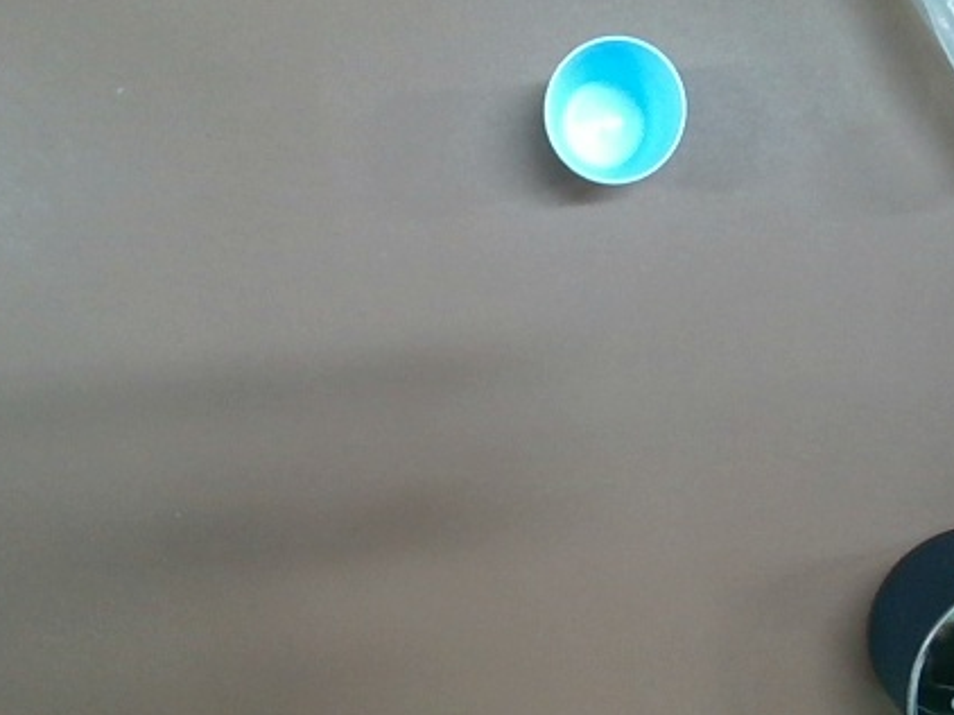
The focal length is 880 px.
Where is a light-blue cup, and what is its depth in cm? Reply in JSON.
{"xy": [618, 93], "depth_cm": 52.5}
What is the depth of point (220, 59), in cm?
53.7
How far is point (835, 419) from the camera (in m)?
0.597
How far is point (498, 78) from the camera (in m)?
0.544
